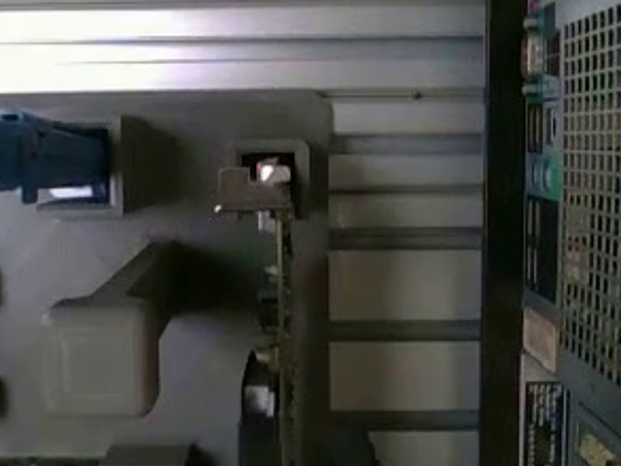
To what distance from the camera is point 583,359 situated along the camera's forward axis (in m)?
0.28

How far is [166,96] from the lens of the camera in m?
0.34

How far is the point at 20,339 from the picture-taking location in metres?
0.35

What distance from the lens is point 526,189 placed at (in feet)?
1.11

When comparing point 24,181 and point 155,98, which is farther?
point 155,98

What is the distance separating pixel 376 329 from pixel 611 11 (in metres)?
0.16

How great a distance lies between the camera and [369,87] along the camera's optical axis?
1.149ft

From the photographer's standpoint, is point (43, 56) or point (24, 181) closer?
point (24, 181)

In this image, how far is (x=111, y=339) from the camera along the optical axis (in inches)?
8.14

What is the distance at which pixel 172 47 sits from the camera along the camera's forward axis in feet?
1.13

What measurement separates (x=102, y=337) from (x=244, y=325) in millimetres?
147

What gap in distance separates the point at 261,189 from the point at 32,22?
176mm

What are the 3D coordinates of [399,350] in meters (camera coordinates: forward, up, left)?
(0.362, -0.050, -0.037)

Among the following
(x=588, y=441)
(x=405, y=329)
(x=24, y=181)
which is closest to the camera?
(x=24, y=181)

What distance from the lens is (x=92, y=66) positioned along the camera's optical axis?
34.4 centimetres

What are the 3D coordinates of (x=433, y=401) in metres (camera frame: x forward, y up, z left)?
(0.364, -0.072, -0.052)

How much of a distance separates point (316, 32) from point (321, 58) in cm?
1.1
